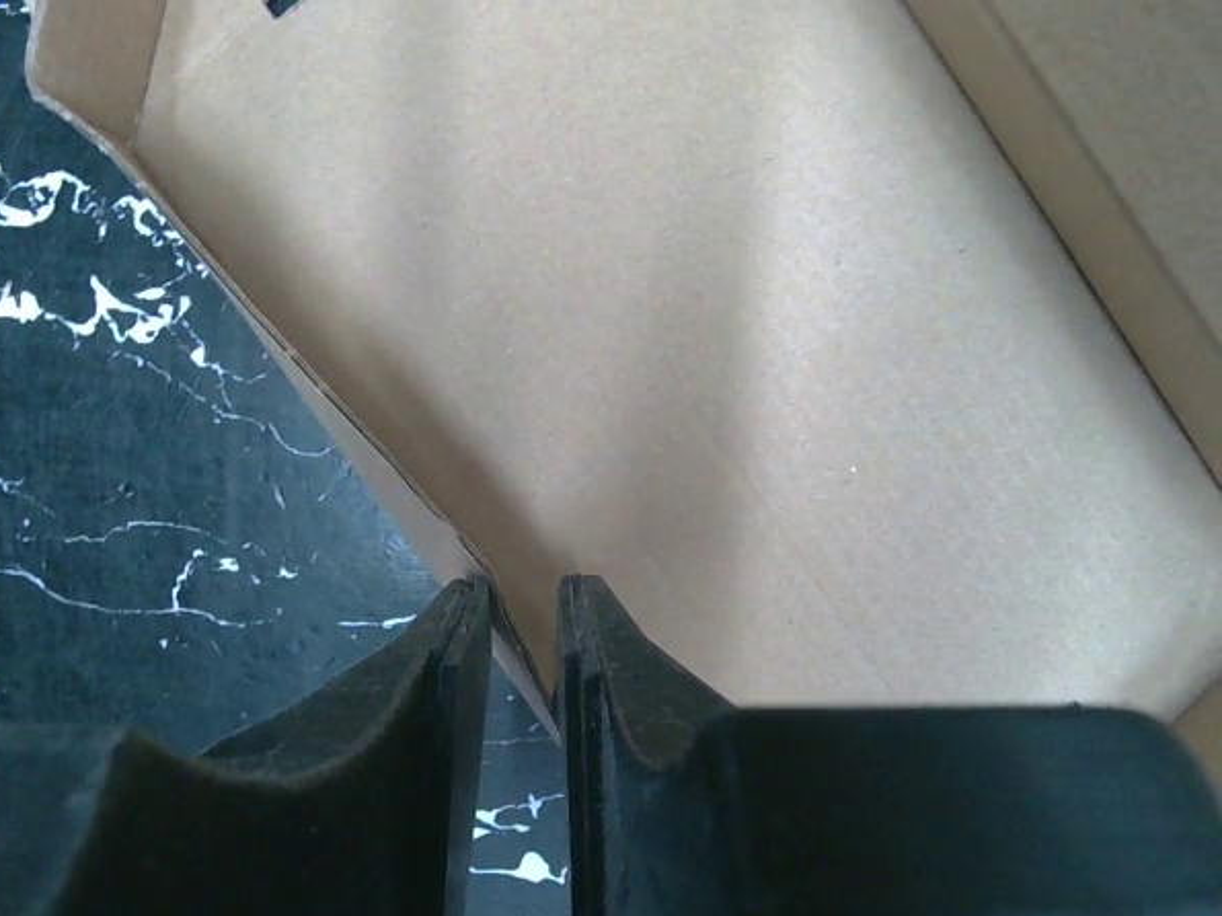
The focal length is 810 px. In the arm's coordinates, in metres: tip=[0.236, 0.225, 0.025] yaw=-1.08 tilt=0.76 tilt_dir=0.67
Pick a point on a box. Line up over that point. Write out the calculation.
Box: pixel (676, 298)
Where the gripper would land: (535, 575)
Gap right in the picture ≈ 0.027 m
Gap up in the picture ≈ 0.054 m
Picture right, in the arm's axes = (cos(yaw), sin(yaw)) = (cos(-1.08), sin(-1.08)) = (0.471, -0.882)
Picture up, in the arm's axes = (-sin(yaw), cos(yaw)) = (0.882, 0.471)
Move = gap right × picture right + gap up × picture up = 0.027 × (0.471, -0.882) + 0.054 × (0.882, 0.471) = (0.060, 0.002) m
New position = tip + move = (0.236, 0.225) + (0.060, 0.002) = (0.296, 0.227) m
Distance to move = √(0.060² + 0.002²) = 0.060 m
Lined up already (within 0.02 m)? 0.060 ≥ 0.02, so no
